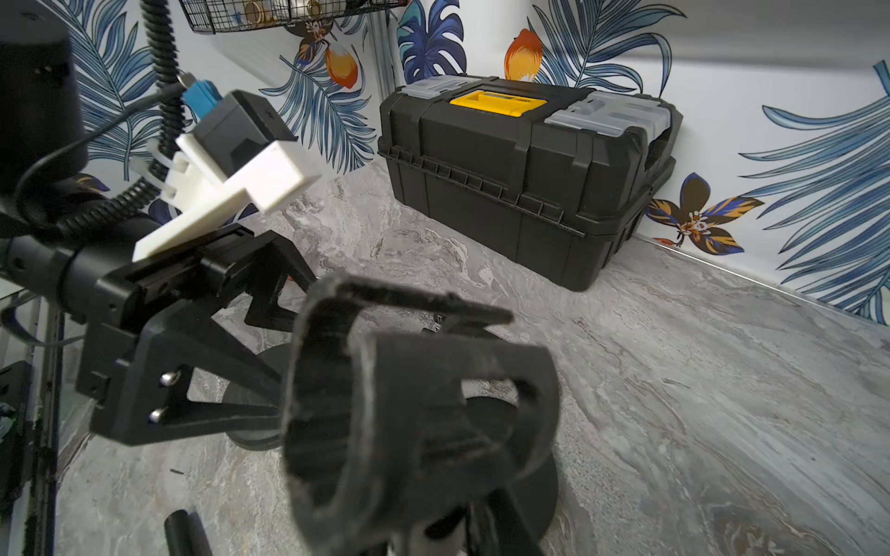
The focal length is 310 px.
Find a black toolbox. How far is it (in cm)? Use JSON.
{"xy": [539, 167], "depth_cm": 35.8}
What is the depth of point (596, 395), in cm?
31.6
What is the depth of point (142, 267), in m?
0.153
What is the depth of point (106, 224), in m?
0.167
